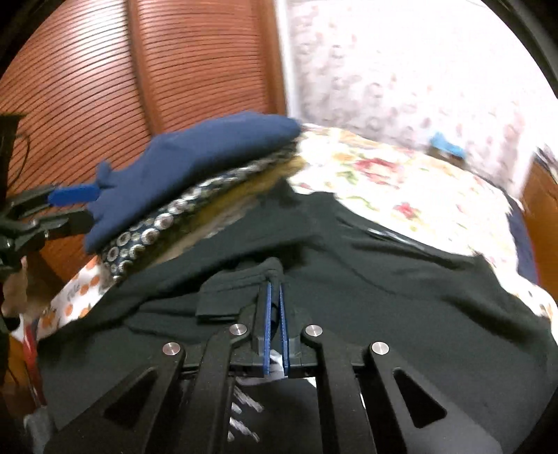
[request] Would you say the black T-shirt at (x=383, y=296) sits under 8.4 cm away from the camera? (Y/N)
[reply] N
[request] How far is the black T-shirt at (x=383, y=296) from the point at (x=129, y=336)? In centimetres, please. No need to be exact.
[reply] approx. 23 cm
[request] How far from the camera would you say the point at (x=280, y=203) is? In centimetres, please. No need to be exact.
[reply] approx. 26 cm
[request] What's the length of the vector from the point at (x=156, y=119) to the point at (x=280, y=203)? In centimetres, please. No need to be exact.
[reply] approx. 70 cm
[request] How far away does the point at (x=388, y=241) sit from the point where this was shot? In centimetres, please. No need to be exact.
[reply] approx. 21 cm
